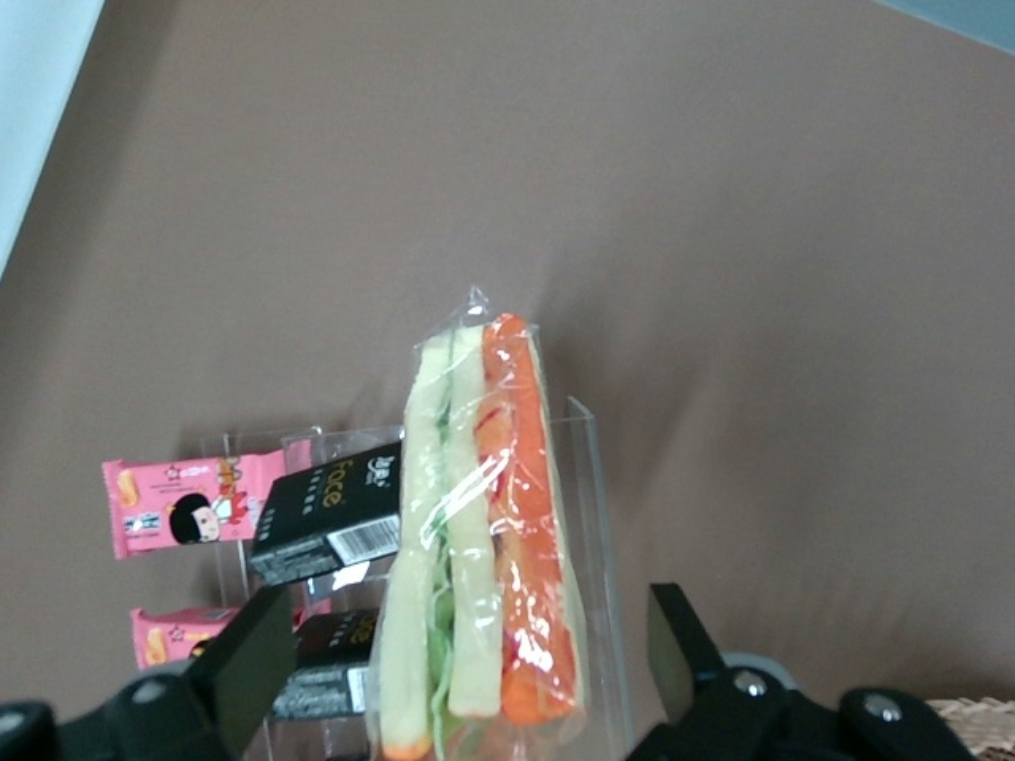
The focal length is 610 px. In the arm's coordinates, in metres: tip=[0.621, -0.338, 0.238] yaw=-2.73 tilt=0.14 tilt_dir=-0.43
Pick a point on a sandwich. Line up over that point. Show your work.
Sandwich: at (476, 555)
Where the gripper would land: (483, 573)
Gap right in the image ≈ -0.003 m
Gap up in the image ≈ 0.003 m
Image right, in the arm's axes = (cos(yaw), sin(yaw)) = (cos(-2.73), sin(-2.73)) = (-0.916, -0.400)
Image up, in the arm's axes = (-sin(yaw), cos(yaw)) = (0.400, -0.916)
Move = gap right × image right + gap up × image up = -0.003 × (-0.916, -0.400) + 0.003 × (0.400, -0.916) = (0.004, -0.002) m
Target = tip + move = (0.621, -0.338) + (0.004, -0.002) = (0.625, -0.340) m
Length of the move = √(0.004² + (-0.002)²) = 0.004 m
Lined up before the move (within 0.02 m)? 0.004 < 0.02, so yes
